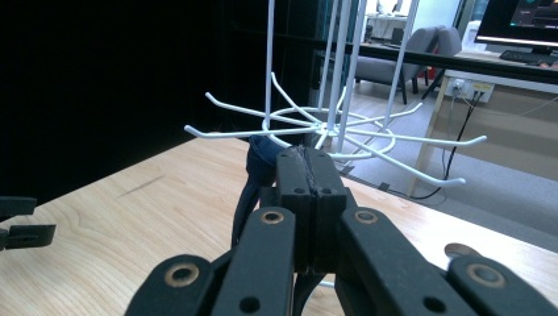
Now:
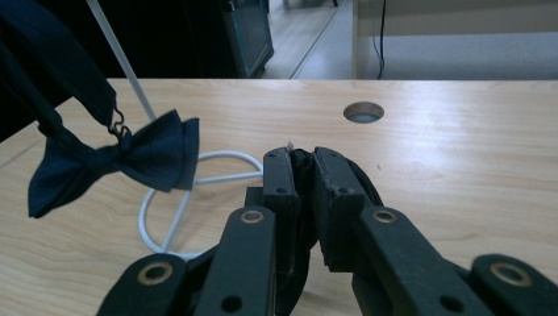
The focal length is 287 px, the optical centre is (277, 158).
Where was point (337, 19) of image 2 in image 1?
[404, 116]
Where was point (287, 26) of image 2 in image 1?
[355, 109]
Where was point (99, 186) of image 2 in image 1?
[215, 245]
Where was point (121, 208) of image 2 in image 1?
hidden
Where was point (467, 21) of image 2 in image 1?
[546, 166]
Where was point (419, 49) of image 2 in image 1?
[482, 170]
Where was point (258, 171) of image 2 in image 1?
hidden
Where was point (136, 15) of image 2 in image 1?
[238, 71]
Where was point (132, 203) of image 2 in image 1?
hidden
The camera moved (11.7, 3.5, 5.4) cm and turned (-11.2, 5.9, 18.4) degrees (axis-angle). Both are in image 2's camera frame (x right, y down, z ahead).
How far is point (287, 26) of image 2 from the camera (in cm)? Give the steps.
Same point in image 1: (355, 109)
Lens distortion: small
With the camera's turn undone = (355, 109) rotated by (11.2, -5.9, -18.4) degrees = (299, 32)
Parallax in x = 299 - 287 = 12 px
Pixels from centre = 299 - 277 = 22 px
Depth = (focal length * move right - pixels from centre * move ahead) / parallax = (287 * 11.7 - 22 * 5.4) / 12 = (3357.9 - 118.8) / 12 = 3239.1 / 12 = 269.9 cm
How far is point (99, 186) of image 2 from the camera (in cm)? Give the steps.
Same point in image 1: (215, 245)
Lens distortion: small
With the camera's turn undone = (215, 245) rotated by (11.2, -5.9, -18.4) degrees = (209, 208)
Parallax in x = 209 - 99 = 110 px
Pixels from centre = 209 - 277 = -68 px
Depth = (focal length * move right - pixels from centre * move ahead) / parallax = (287 * 11.7 - (-68) * 5.4) / 110 = (3357.9 - (-367.2)) / 110 = 3725.1 / 110 = 33.9 cm
